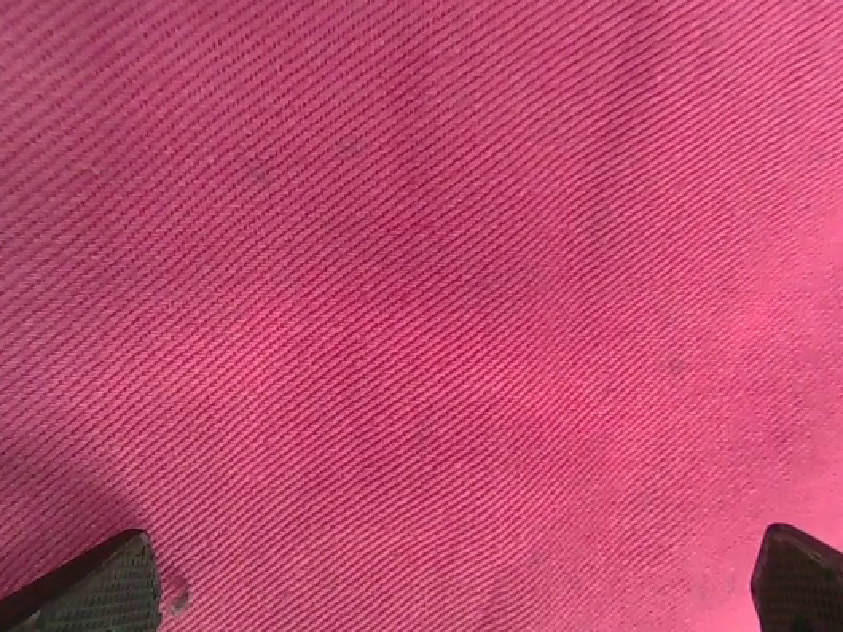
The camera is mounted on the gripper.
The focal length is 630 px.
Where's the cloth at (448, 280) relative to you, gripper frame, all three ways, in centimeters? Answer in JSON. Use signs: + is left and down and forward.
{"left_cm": 0.1, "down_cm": -3.7, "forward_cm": 2.4}

